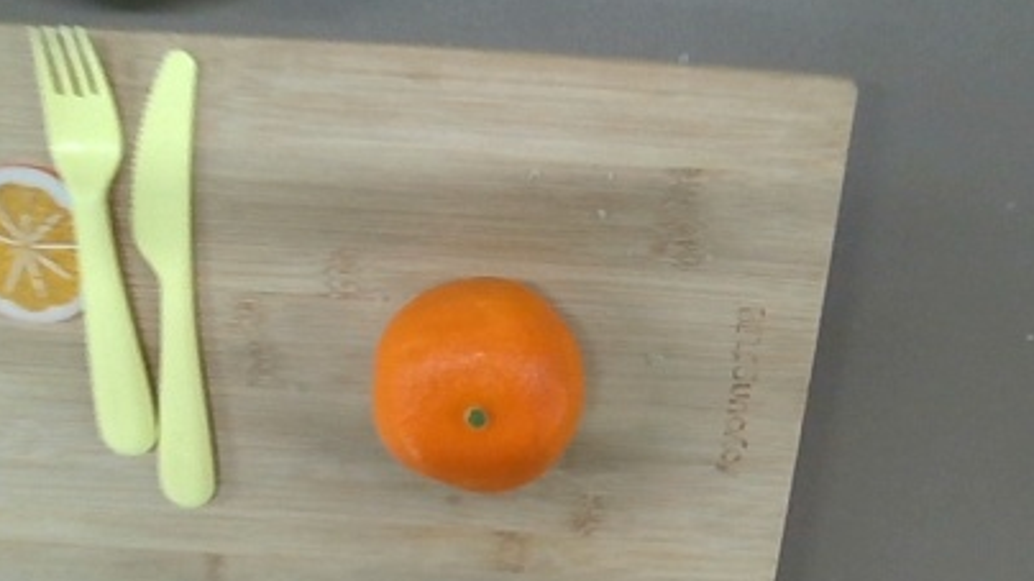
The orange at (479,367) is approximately 7.1 cm in width.
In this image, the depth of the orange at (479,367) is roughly 31.9 cm.
